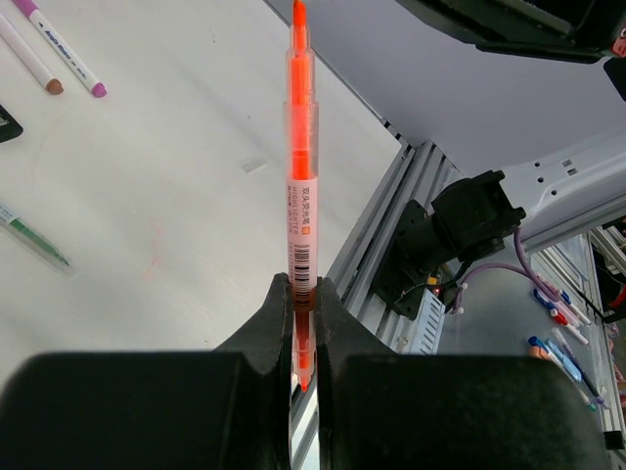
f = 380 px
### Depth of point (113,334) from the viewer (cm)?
~27.1 centimetres

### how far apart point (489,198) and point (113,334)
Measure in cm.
~37.4 centimetres

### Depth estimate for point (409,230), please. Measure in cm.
~50.1 centimetres

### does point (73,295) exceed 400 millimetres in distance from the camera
No

